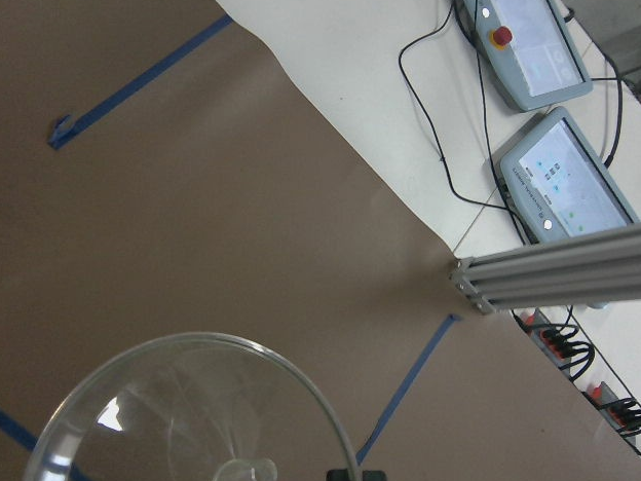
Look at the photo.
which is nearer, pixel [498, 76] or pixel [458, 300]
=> Pixel [458, 300].
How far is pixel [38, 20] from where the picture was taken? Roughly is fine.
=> 40 cm.
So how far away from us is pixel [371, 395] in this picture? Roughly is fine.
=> 47 cm.
